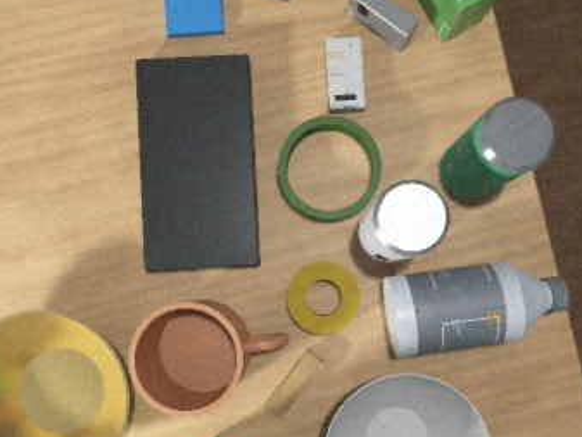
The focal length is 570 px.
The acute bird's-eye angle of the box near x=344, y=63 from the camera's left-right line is 87 deg.
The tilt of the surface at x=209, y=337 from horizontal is 0 deg.
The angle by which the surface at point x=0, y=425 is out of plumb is 39 deg.
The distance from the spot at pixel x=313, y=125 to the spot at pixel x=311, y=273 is 5 in.
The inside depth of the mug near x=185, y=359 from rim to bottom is 3 in.
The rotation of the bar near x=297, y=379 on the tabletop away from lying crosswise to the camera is 52 deg.
